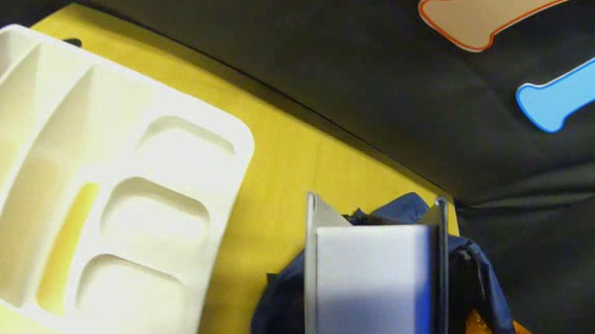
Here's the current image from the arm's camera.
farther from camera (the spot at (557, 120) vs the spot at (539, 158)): The spot at (539, 158)
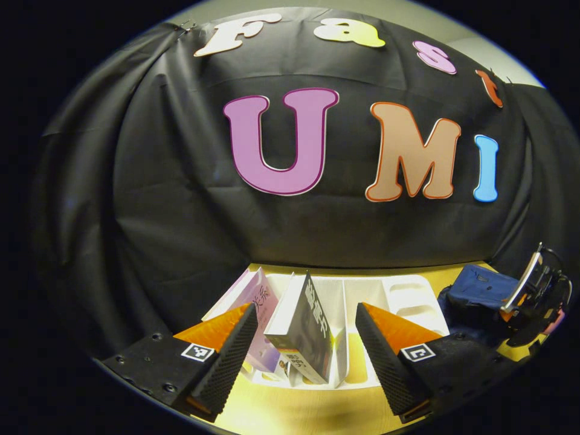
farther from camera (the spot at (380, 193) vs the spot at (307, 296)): The spot at (380, 193)
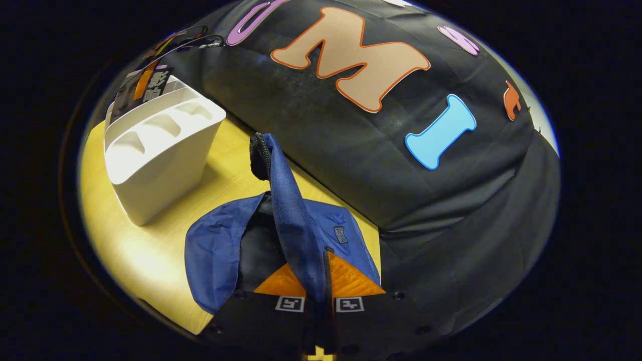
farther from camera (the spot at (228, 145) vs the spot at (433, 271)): The spot at (433, 271)
